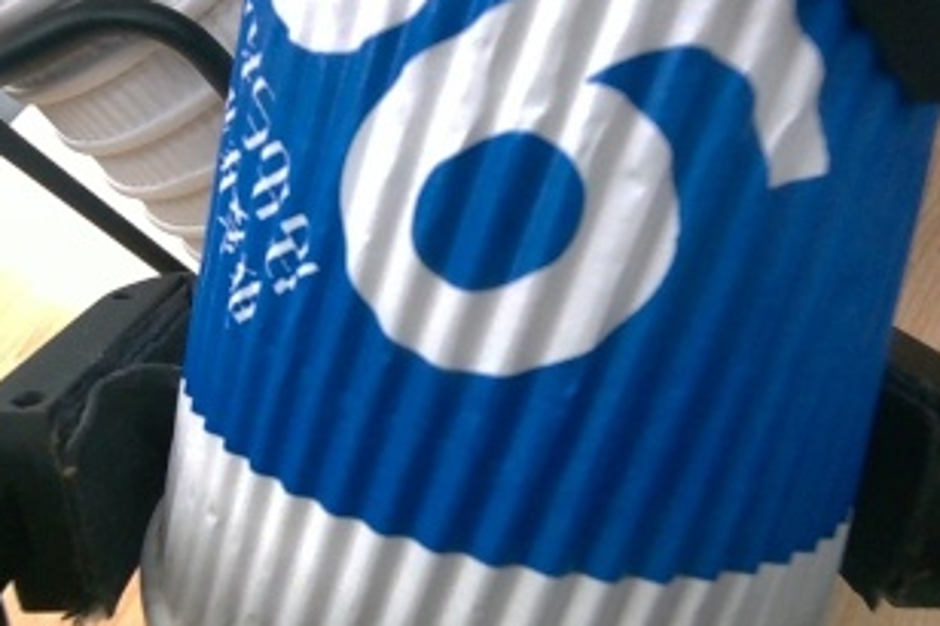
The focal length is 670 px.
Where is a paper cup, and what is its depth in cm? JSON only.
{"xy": [575, 160], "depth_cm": 4.0}
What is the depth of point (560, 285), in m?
0.043
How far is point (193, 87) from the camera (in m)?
0.130
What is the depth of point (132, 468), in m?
0.076
